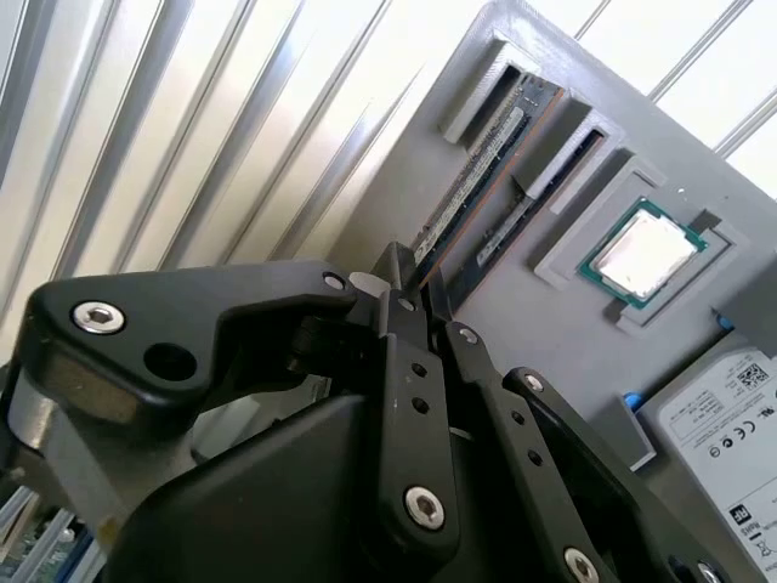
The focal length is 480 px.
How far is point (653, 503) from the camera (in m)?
0.091
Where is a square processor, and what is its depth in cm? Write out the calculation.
Position in the image: (648, 248)
Edges: (609, 291), (674, 221)
Size in the image = sqrt((674 - 609)**2 + (291 - 221)**2) = 96 px
Physical size ~ 3.6 cm
Distance from the camera = focal length * physical size / size in the image = 480 * 3.6 / 96 = 18.0 cm
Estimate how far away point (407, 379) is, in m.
0.088
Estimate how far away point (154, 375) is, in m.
0.063
